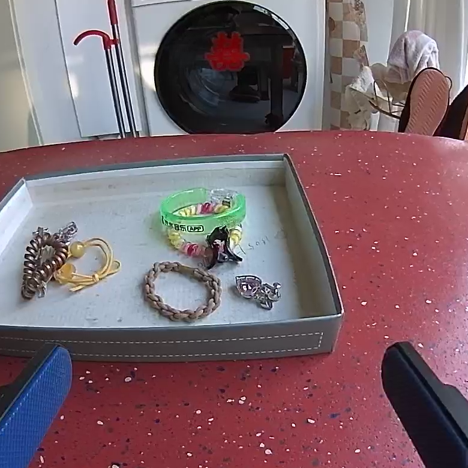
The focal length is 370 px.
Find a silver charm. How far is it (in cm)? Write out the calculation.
Location: (250, 287)
Opposite edges: (235, 285), (280, 298)
Size in the image = √((280 − 235)² + (298 − 285)²) = 47 px
Physical size ≈ 3.3 cm
Depth = focal length × physical size / size in the image = 370 × 3.3 / 47 = 26.0 cm
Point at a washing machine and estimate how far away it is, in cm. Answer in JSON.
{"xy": [230, 44], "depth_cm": 102.6}
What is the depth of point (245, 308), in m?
0.245
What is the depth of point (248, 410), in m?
0.190
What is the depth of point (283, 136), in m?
0.485
